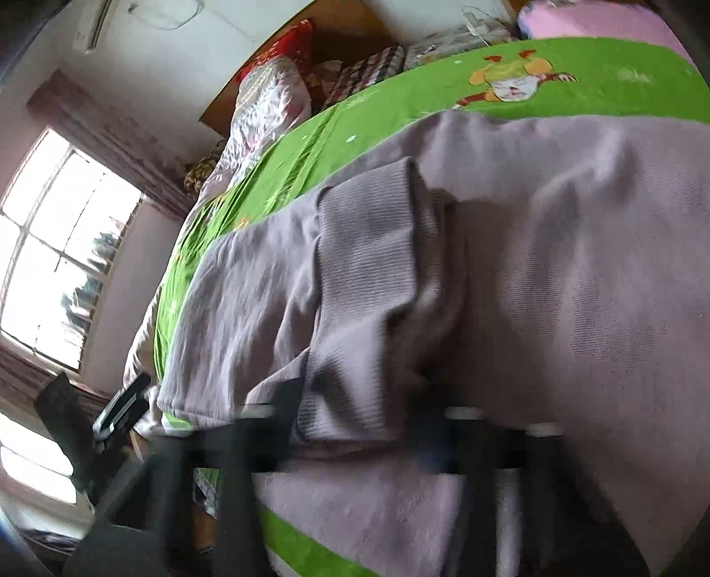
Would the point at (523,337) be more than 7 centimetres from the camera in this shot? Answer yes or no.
yes

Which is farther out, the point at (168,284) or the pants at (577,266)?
the point at (168,284)

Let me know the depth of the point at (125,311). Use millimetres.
1516 millimetres

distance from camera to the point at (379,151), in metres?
0.192 metres

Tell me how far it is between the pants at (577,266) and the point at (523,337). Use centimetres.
4.0 centimetres

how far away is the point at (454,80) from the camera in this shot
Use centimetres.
21.8 centimetres

